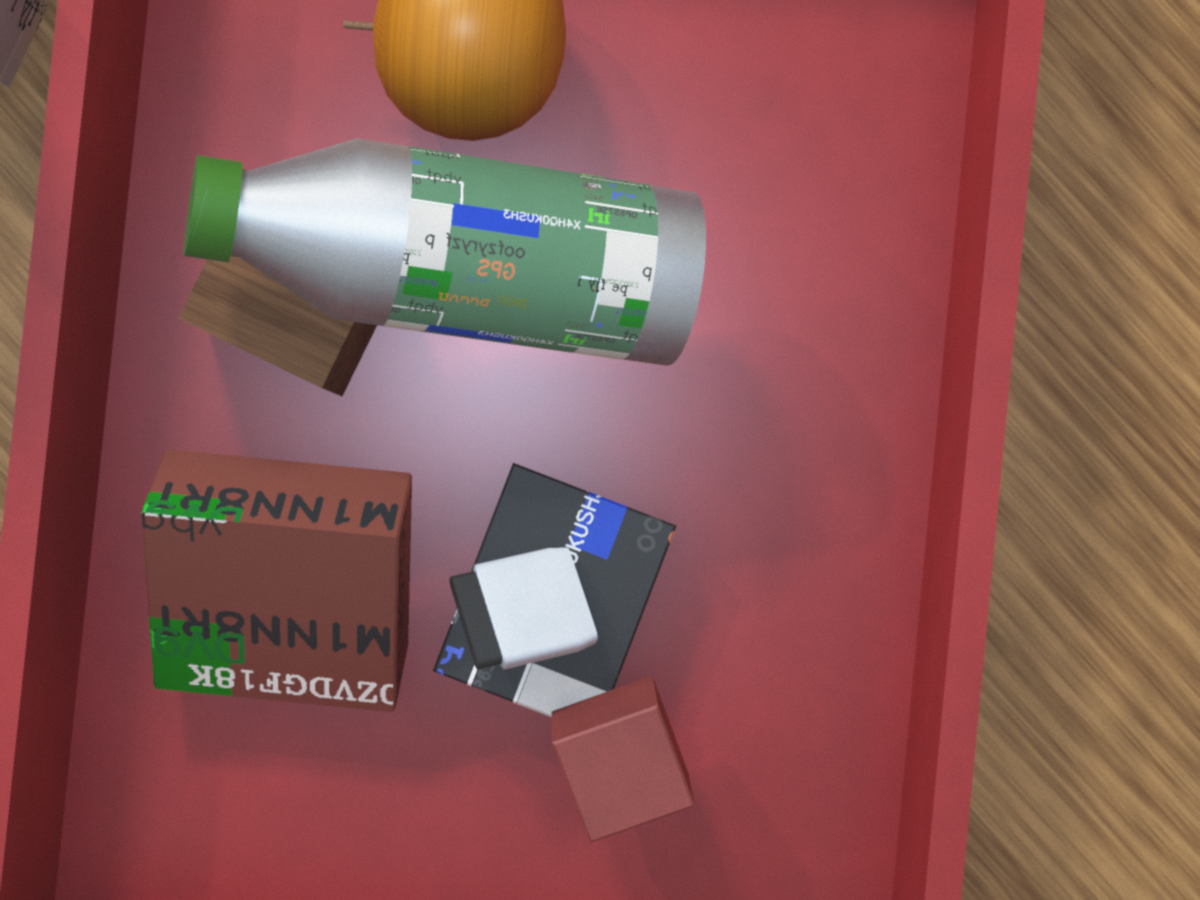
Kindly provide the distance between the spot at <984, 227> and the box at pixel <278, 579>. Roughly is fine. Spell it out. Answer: Ten inches.
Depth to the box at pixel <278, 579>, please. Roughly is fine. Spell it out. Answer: Twenty-seven inches.
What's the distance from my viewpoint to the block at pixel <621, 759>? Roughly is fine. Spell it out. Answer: Twenty-seven inches.
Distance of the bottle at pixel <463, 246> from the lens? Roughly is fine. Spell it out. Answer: Twenty-six inches.
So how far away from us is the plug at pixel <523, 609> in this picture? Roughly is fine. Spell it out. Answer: Twenty-eight inches.
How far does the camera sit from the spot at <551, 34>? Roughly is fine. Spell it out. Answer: Twenty-eight inches.
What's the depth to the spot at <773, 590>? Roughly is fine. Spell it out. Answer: Thirty inches.
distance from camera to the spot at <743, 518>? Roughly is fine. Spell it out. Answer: Thirty inches.
